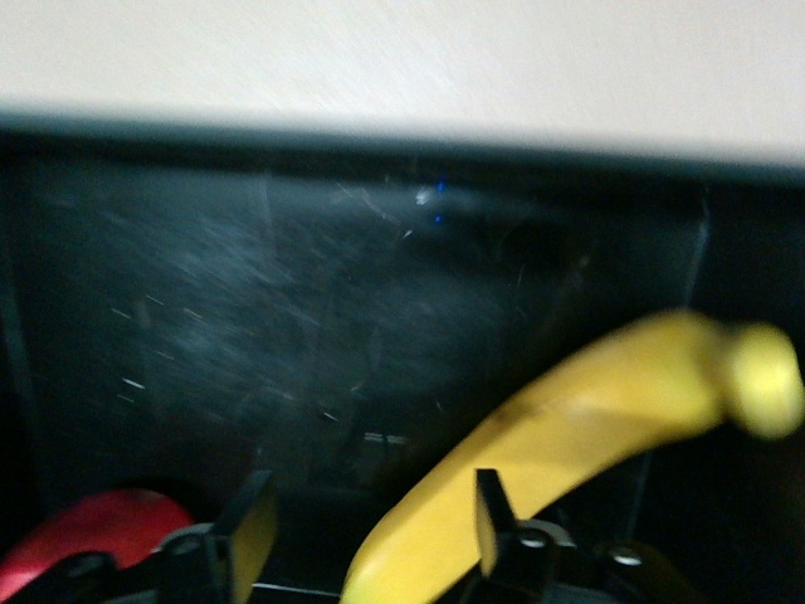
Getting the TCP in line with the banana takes 10.0 centimetres right and 3.7 centimetres up.
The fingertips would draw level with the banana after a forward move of 0.8 centimetres.
